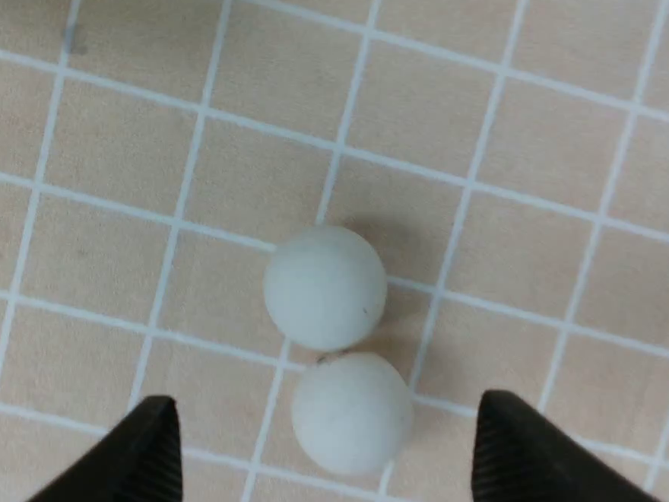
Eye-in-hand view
Which object has the greater depth, point (406, 371) or the outer ball near (351, 412)? point (406, 371)
How far from the camera would you say point (117, 462) is (cm)? No need to be exact. 9 centimetres
Tell me the distance from the viewpoint to point (488, 15). [cm] No need to be exact. 24 centimetres
Tell me the distance from the viewpoint to point (33, 122). [cm] No need to be exact. 22 centimetres
depth from camera for point (293, 72)
[cm] No need to be exact. 23 centimetres
What's the camera's distance to point (85, 410) (cm)? No need to be exact. 24 centimetres
